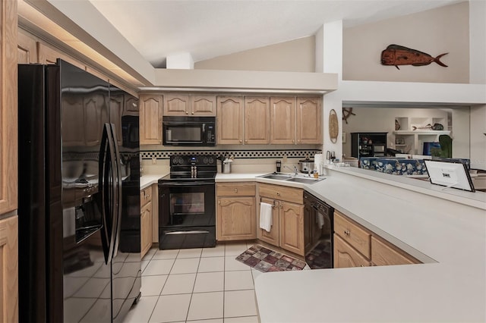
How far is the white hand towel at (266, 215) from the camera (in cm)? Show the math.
Edge pixels: (267, 203), (266, 231)
Real span ~ 36.1 cm
Span in pixels = sqrt((267 - 266)**2 + (231 - 203)**2) = 28 px
Focal length ~ 240 px
Distance from the camera = focal length * real span / span in pixels = 240 * 36.1 / 28 = 309.4 cm
